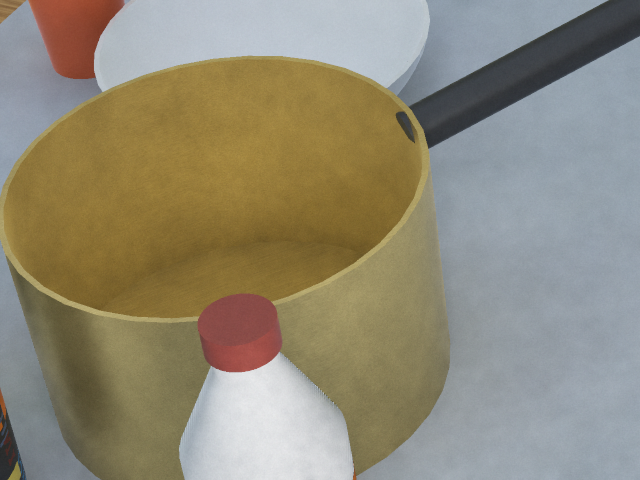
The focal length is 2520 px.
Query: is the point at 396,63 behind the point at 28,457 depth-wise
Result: yes
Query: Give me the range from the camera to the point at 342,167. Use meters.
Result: 1.25 meters
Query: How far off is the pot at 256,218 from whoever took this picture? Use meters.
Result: 1.28 meters
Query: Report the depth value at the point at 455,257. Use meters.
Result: 1.27 meters
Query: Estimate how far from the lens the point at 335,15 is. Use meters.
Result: 1.43 meters
